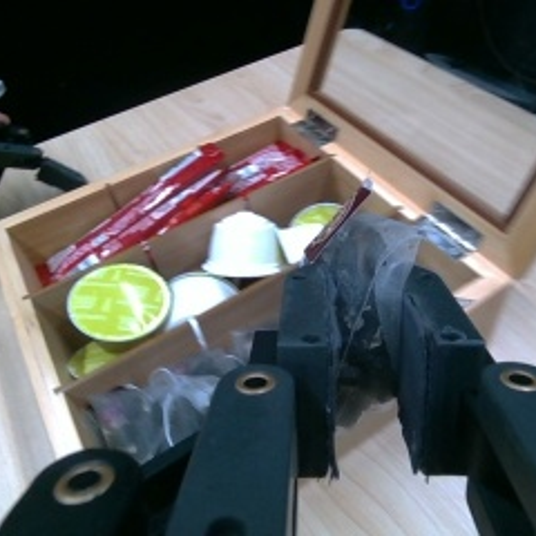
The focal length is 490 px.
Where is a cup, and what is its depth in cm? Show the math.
Position in the image: (242, 244)
Edges: (210, 236), (281, 257)
Size in the image = √((281 − 210)² + (257 − 236)²) = 74 px
Real size ≈ 4.5 cm
Distance from the camera = focal length × real size / size in the image = 490 × 4.5 / 74 = 29.8 cm
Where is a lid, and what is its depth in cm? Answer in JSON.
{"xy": [479, 161], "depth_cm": 27.4}
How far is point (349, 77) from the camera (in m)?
0.344
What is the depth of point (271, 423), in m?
0.061
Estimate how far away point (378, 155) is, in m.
0.316
